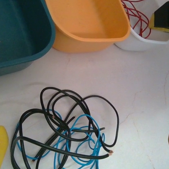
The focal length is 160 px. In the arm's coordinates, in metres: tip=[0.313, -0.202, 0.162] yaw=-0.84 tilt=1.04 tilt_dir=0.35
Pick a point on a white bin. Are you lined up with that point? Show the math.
White bin: at (140, 43)
Going straight down, the gripper lands at: (27, 147)
Gap right in the image: about 0.192 m
Gap up in the image: about 0.202 m
Image right, in the arm's axes = (cos(yaw), sin(yaw)) = (cos(-0.84), sin(-0.84)) = (0.667, -0.745)
Image up, in the arm's axes = (-sin(yaw), cos(yaw)) = (0.745, 0.667)
Move = gap right * image right + gap up * image up = 0.192 * (0.667, -0.745) + 0.202 * (0.745, 0.667) = (0.279, -0.008) m
Target = tip + move = (0.313, -0.202) + (0.279, -0.008) = (0.592, -0.210) m
Length of the move = sqrt(0.279^2 + (-0.008)^2) = 0.279 m
Lined up (within 0.02 m)? 0.279 >= 0.02, so no
